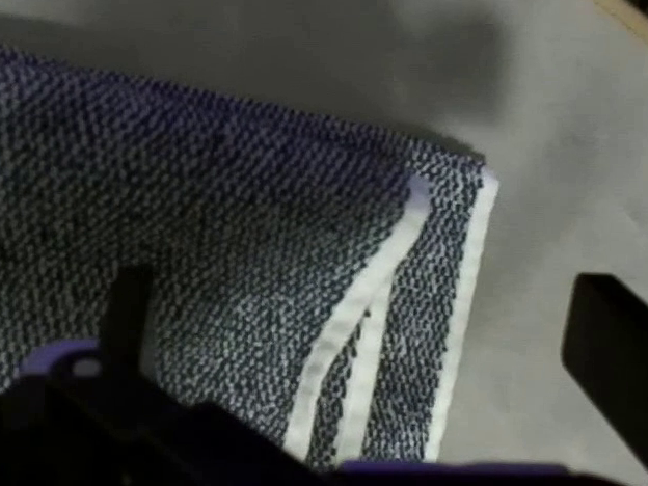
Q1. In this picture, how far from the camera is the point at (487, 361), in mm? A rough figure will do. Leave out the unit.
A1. 307

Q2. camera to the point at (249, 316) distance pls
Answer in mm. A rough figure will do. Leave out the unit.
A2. 238

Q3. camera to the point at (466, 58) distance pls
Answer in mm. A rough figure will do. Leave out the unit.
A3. 291

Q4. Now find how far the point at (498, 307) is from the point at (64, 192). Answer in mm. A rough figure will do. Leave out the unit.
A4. 179

